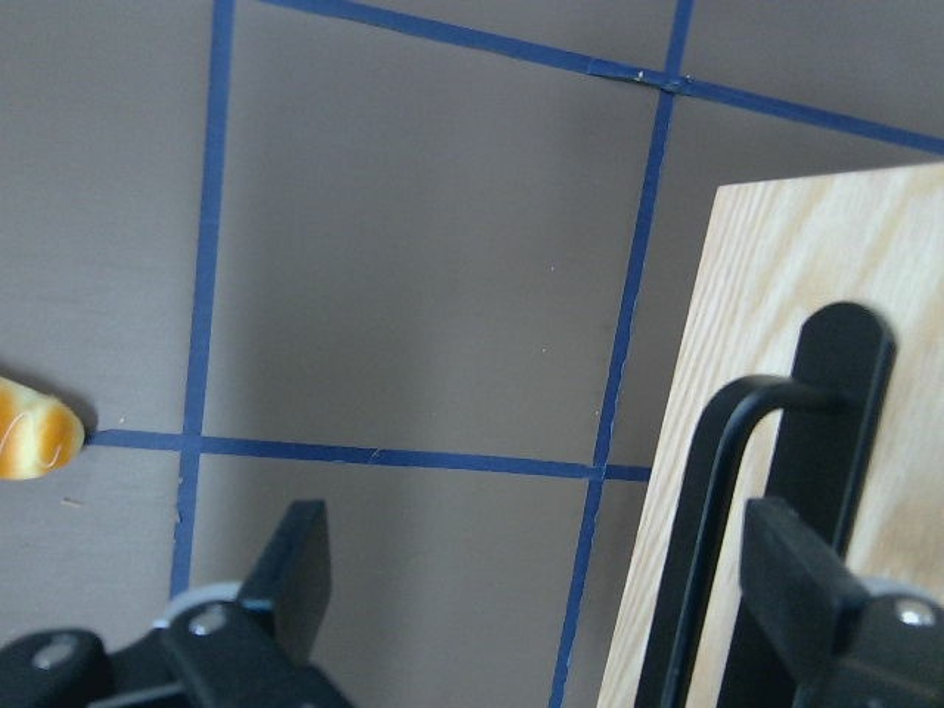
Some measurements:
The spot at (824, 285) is 21.2 centimeters above the table.
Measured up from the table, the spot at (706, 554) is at 24.9 centimeters.
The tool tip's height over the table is 24.0 centimeters.
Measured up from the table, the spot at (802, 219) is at 19.6 centimeters.
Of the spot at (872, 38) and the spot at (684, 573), the spot at (684, 573) is higher.
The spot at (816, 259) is 20.7 centimeters above the table.
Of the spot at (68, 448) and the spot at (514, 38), the spot at (514, 38) is lower.
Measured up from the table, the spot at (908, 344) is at 24.6 centimeters.
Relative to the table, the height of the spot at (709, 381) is 16.8 centimeters.
